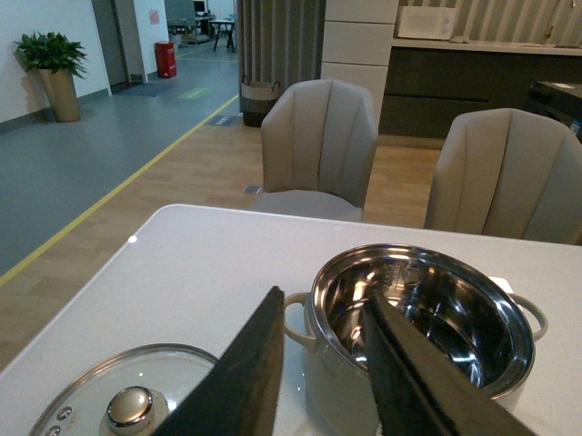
### Distance from camera: which is greater, the spot at pixel [438, 188] or the spot at pixel [64, 352]? Answer in JSON.
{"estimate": "spot at pixel [438, 188]"}

### please estimate depth for the spot at pixel [518, 170]
Give it in centimetres. Answer in JSON.
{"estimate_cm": 113.0}

### The spot at pixel [508, 378] — depth? Give it in centimetres. Answer in JSON.
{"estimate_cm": 32.8}

### Report the point-to-point distance between the spot at pixel [438, 188] and the spot at pixel [64, 352]. Give it in centimetres. Answer in JSON.
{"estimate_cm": 103.5}

